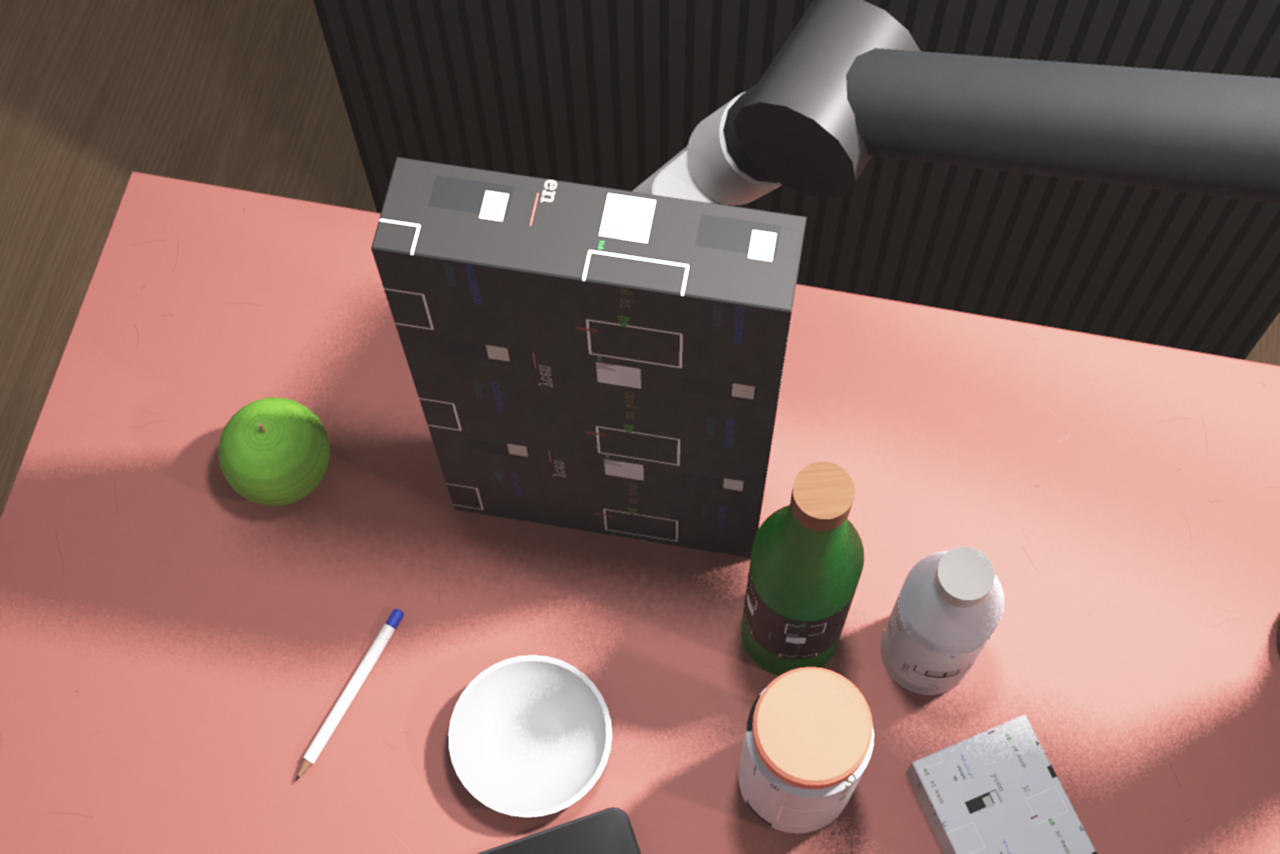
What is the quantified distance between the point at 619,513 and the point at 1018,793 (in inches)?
11.08

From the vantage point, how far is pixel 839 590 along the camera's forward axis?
0.868 metres

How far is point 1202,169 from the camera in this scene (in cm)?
66.2

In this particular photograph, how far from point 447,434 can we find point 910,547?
0.302 metres

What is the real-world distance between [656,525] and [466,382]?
0.194m

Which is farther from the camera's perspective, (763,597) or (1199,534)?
(1199,534)

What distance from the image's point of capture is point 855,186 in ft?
5.225

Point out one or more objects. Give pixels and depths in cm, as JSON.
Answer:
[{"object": "jar", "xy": [804, 749], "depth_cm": 85.0}, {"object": "box", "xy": [592, 349], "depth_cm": 79.8}]

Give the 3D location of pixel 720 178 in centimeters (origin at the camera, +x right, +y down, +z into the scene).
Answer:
(4.2, -12.9, 86.2)

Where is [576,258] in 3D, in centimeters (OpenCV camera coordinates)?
(-2.8, -7.5, 74.0)

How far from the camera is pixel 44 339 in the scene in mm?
2100

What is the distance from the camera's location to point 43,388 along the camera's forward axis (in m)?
2.072

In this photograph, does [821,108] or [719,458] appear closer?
[821,108]

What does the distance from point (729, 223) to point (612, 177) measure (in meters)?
0.935

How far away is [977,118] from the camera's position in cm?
71.4

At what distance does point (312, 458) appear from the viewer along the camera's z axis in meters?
1.009

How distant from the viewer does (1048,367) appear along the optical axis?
1080 mm

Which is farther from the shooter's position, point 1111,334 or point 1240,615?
point 1111,334
